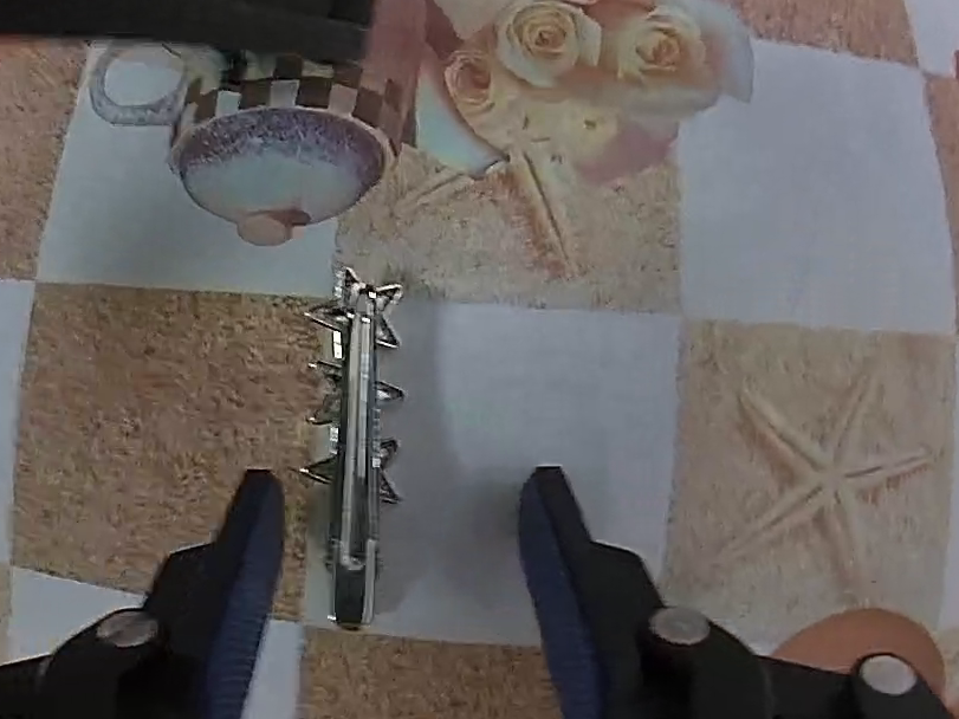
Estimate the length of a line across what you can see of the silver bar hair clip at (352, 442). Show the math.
Physical size ~ 6.5 cm
Edges: (347, 627), (357, 276)
Size in the image = sqrt((357 - 347)**2 + (627 - 276)**2) = 351 px
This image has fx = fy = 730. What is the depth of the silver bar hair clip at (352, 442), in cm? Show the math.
Distance = focal length * physical size / size in the image = 730 * 6.5 / 351 = 13.5 cm
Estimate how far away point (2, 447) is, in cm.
13.9
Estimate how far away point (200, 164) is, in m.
0.146
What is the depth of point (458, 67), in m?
0.144
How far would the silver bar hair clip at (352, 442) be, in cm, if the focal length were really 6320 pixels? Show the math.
Distance = focal length * physical size / size in the image = 6320 * 6.5 / 351 = 117.0 cm
